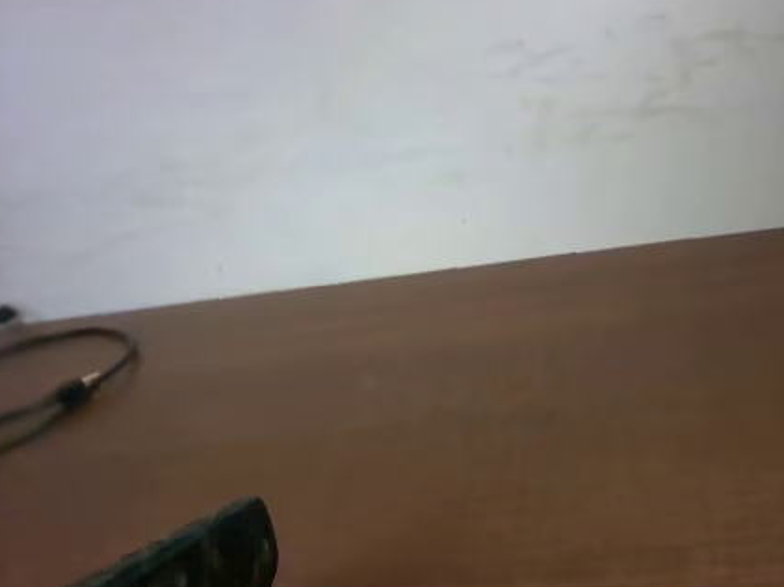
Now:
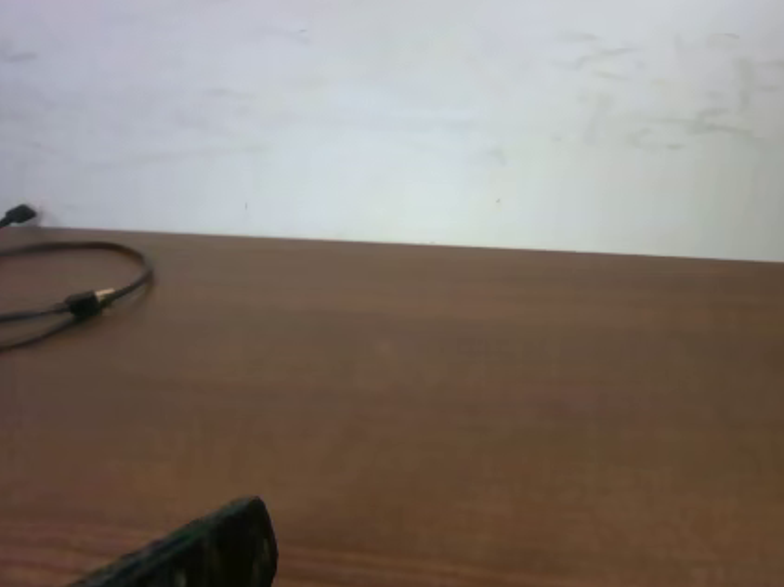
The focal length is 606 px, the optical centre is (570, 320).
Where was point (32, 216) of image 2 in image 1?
[13, 315]
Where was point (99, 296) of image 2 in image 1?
[86, 381]
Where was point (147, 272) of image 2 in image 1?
[131, 349]
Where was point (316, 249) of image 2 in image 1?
[295, 299]
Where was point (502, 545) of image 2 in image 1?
[505, 559]
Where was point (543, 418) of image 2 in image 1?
[533, 427]
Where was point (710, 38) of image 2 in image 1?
[640, 23]
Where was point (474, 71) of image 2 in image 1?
[415, 97]
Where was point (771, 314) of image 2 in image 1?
[748, 284]
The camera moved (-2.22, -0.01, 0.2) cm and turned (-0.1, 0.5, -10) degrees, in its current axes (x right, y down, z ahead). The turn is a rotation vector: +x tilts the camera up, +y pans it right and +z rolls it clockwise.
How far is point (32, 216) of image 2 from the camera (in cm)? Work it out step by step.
In image 1: (13, 315)
Lens distortion: too large to triangulate
Depth by eye ≈ 63.1 cm
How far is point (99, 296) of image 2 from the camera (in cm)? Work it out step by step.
In image 1: (86, 381)
Lens distortion: small
Without the rotation = (86, 381) rotated by (0.1, -0.5, 10) degrees = (74, 294)
Disparity in x = 74 − 99 = -25 px
Pixels from centre = 74 − 570 = -496 px
Depth = (focal length × move right − pixels from centre × move ahead) / disparity = (606 × (-2.22) − (-496) × 0.2) / (-25) = (-1345.32 − (-99.2)) / (-25) = -1246.12 / (-25) = 49.8 cm
